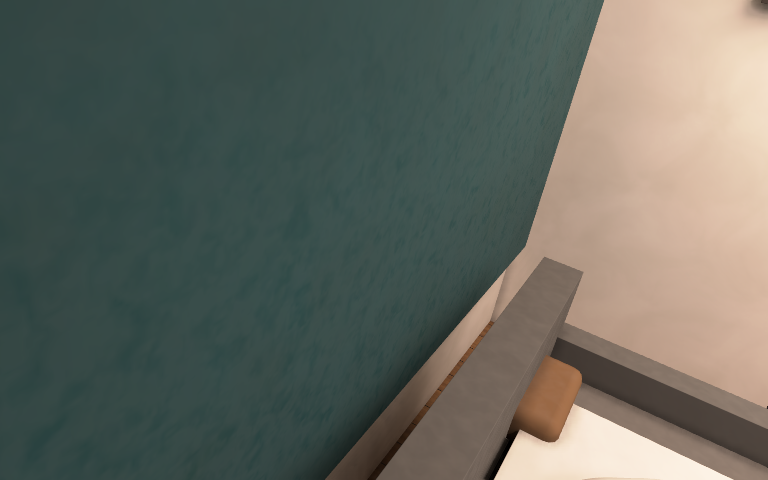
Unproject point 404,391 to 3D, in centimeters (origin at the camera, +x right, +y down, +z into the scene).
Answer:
(8.1, 60.0, 238.3)

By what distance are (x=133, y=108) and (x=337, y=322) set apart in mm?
763

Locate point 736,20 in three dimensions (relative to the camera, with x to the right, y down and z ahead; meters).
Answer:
(1.432, -0.892, 2.443)

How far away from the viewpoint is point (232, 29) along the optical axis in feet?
2.301

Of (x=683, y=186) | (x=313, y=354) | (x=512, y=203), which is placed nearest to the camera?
(x=313, y=354)

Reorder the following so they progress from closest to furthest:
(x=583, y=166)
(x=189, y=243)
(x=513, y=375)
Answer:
(x=189, y=243) → (x=513, y=375) → (x=583, y=166)

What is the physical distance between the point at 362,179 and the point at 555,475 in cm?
106.3

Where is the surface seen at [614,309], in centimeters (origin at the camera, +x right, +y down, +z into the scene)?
(119.4, 36.0, 311.6)

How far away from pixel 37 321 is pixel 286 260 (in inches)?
17.36

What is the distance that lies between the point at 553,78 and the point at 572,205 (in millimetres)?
966

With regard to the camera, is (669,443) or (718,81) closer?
(669,443)

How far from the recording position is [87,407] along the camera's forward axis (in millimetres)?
723

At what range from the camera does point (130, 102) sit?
61.4 cm

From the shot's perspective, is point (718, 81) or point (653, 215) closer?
point (718, 81)

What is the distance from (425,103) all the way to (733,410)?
62.11 inches

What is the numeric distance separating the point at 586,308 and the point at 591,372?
40.68 inches

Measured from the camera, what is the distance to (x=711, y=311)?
2.881 metres

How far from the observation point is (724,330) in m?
2.881

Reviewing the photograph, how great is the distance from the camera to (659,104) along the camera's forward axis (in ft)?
8.813

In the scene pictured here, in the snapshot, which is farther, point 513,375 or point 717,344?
point 717,344

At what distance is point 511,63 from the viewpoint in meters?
1.705

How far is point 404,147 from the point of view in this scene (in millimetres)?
1264

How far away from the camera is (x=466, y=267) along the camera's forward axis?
2.136 m
